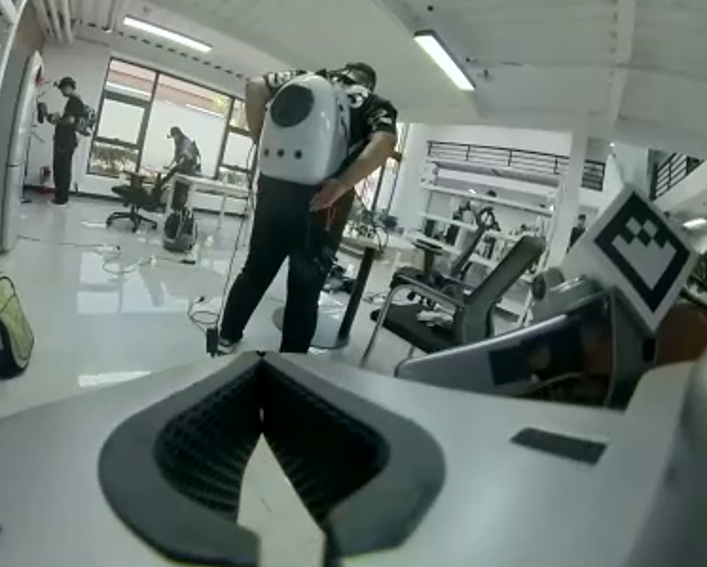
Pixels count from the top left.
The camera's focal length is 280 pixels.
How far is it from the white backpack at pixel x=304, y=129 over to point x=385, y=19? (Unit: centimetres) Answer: ~251.4 cm.
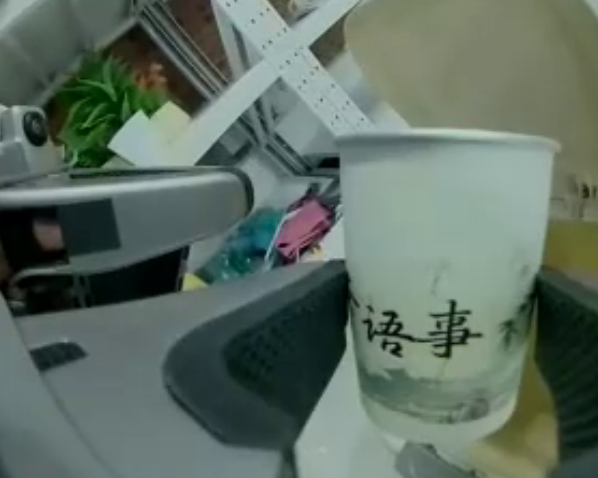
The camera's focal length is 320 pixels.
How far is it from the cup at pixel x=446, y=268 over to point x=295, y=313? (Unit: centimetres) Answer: ~3.8 cm.
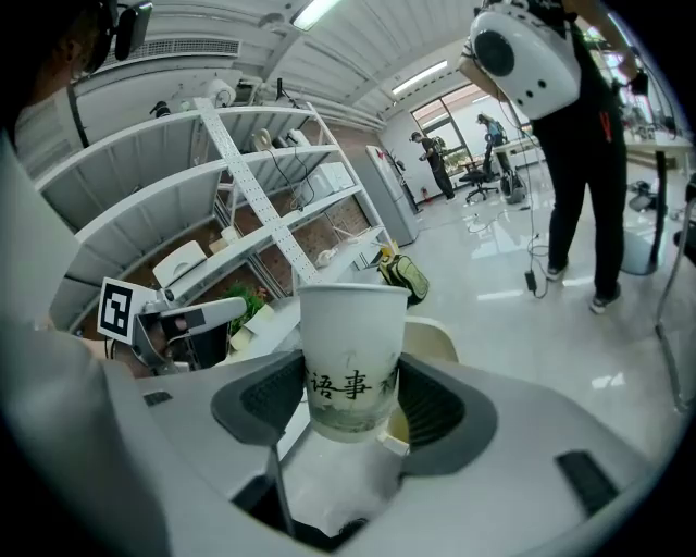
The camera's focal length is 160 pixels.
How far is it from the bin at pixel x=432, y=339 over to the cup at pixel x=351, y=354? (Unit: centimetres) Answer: ~33.3 cm.
